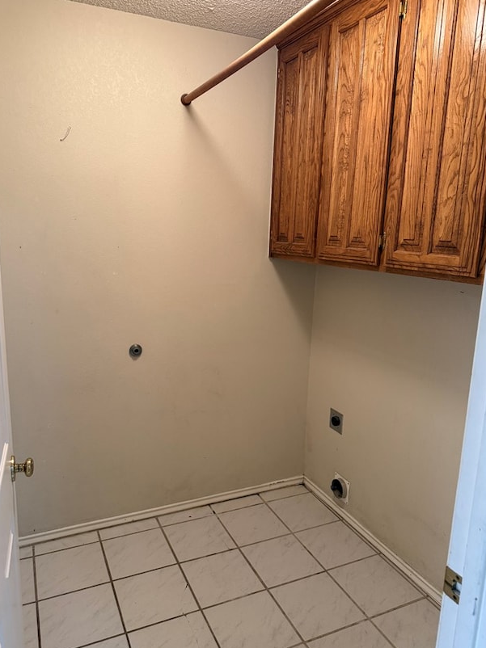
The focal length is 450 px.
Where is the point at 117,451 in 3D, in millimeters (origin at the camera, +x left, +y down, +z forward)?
(620, 631, 2222)

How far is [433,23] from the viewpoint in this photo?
1382 mm

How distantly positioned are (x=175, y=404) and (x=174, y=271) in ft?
2.22

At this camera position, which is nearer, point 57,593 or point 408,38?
point 408,38

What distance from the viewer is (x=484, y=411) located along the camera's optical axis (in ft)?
2.11

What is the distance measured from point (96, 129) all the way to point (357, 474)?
2.01 meters

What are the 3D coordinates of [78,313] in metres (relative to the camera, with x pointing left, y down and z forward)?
(0.74, -0.04, 2.04)

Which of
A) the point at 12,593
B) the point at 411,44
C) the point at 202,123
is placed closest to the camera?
the point at 12,593

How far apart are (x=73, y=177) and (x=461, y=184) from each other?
4.94 ft

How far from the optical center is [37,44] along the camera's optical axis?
1791 millimetres

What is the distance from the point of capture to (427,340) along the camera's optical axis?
72.3 inches

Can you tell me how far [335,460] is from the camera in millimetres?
2407

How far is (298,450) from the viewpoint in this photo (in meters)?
2.67

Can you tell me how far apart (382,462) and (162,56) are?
207 cm

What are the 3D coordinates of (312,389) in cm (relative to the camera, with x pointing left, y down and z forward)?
(-40, 38, 258)

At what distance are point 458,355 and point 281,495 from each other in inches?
53.2

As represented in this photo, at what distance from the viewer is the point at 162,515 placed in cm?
234

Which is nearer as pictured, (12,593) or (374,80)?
(12,593)

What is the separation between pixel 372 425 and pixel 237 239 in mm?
1125

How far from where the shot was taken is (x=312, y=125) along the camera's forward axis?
196cm

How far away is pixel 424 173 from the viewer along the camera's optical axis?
1448mm

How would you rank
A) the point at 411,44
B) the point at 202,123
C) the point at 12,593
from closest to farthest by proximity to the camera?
1. the point at 12,593
2. the point at 411,44
3. the point at 202,123

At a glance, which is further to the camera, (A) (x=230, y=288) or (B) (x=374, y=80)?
(A) (x=230, y=288)
